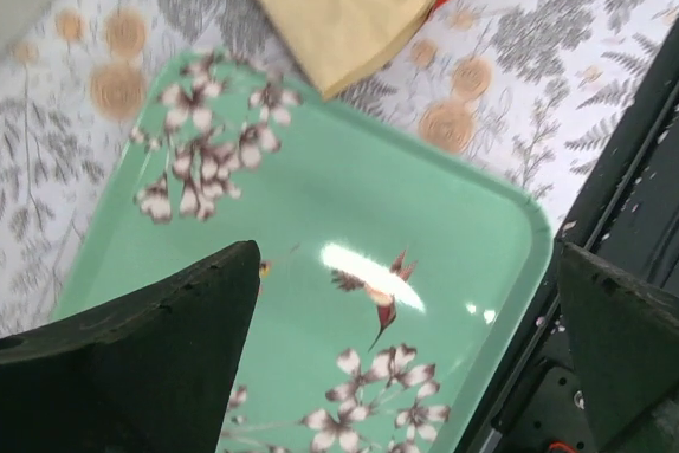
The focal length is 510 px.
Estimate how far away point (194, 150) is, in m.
0.36
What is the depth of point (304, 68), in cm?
34.0
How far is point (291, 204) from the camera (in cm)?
37.1
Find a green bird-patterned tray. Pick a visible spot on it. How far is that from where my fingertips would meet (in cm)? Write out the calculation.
Where the fingertips would meet: pixel (404, 253), depth ≈ 14.9 cm
Green bird-patterned tray: pixel (403, 241), depth ≈ 37.8 cm
Forward = object depth - fingertip depth = 37.8 - 14.9 = 22.9 cm
Right of the fingertips ≈ -0.4 cm
Down from the fingertips ≈ 2.0 cm
Total distance = √(forward² + right² + down²) = √(22.9² + (-0.4)² + 2.0²) = 23.0 cm
